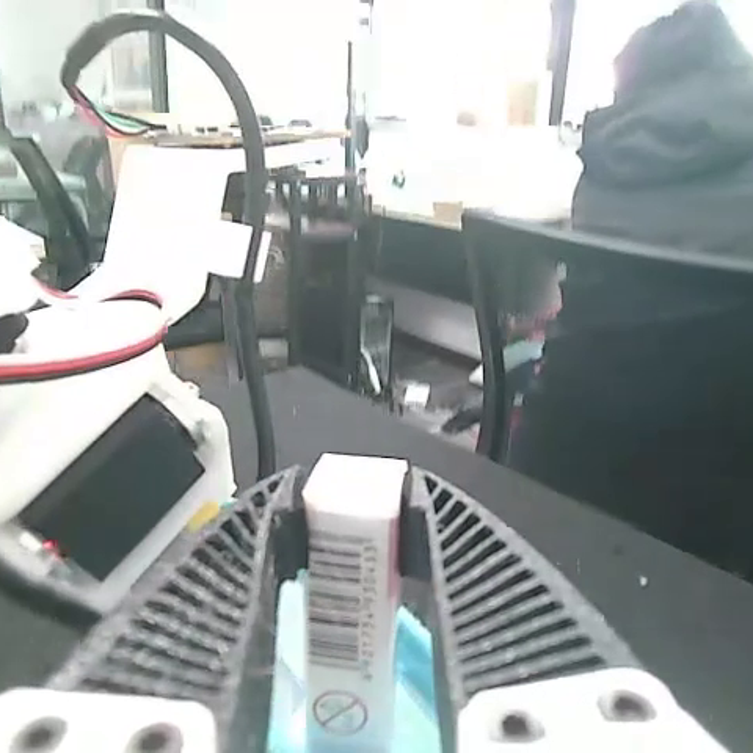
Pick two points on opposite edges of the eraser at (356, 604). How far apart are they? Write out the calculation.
True size ≈ 1.6 cm
Opposite edges: (307, 601), (398, 607)
Size in the image = √((398 − 307)² + (607 − 601)²) = 91 px
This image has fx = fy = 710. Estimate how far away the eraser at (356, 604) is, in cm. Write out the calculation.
Distance = focal length × true size ÷ size in the image = 710 × 1.6 ÷ 91 = 12.5 cm
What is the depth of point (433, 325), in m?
2.417
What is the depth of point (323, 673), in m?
0.128
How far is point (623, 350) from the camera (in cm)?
68.2
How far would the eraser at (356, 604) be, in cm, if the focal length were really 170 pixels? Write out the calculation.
Distance = focal length × true size ÷ size in the image = 170 × 1.6 ÷ 91 = 3.0 cm
